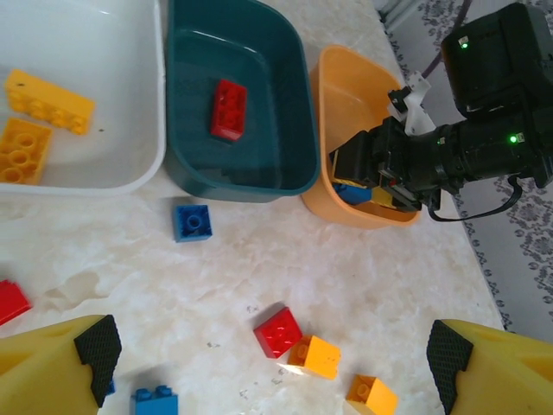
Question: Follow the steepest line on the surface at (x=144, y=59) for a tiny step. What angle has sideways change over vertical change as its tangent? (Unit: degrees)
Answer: 9

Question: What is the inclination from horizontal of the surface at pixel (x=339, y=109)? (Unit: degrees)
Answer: 2

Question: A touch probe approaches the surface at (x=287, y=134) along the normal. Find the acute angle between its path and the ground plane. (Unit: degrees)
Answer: 6

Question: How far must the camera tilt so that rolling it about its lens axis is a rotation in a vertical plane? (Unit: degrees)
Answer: 54

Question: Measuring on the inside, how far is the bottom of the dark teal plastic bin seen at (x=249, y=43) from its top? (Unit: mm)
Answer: 65

